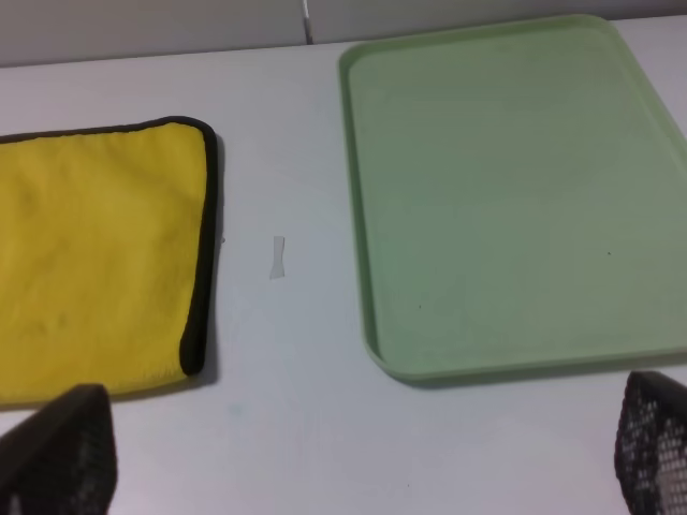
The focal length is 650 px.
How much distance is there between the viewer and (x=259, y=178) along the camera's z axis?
21.66 inches

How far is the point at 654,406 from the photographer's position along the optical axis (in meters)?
0.10

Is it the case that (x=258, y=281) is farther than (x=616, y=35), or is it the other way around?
(x=616, y=35)

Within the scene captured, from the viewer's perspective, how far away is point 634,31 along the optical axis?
2.098ft

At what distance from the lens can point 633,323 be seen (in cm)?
43.4

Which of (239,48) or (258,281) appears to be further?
(239,48)

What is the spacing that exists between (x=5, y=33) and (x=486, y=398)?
1.901 feet

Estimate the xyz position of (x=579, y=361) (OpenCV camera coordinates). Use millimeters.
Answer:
(149, 65, 419)

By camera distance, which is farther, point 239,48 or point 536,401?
point 239,48

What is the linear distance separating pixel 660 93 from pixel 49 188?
531mm

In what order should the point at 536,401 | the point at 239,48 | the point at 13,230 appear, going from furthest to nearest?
the point at 239,48 > the point at 13,230 > the point at 536,401

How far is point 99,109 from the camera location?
624mm

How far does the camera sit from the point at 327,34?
662 mm

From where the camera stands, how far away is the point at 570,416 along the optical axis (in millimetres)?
398

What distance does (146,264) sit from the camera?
491 mm

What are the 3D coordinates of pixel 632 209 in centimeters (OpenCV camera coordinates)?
(21.6, -3.7, 49.6)

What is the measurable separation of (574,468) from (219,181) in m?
0.35

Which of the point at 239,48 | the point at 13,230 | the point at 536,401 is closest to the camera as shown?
the point at 536,401

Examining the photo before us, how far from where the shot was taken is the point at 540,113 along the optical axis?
57.3 centimetres

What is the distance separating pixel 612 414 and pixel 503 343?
7.6 centimetres

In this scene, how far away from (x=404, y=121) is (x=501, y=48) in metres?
0.14

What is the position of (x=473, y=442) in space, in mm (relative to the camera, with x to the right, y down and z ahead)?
(76, 110, 391)

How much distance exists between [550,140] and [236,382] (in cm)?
32.6
